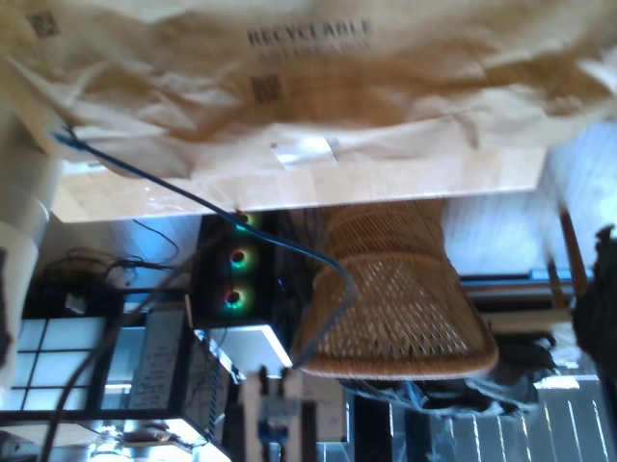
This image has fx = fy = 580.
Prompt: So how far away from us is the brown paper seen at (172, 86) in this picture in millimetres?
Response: around 475 mm

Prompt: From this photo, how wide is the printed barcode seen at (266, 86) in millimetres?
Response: around 22 mm

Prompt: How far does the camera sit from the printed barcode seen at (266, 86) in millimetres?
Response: around 472 mm

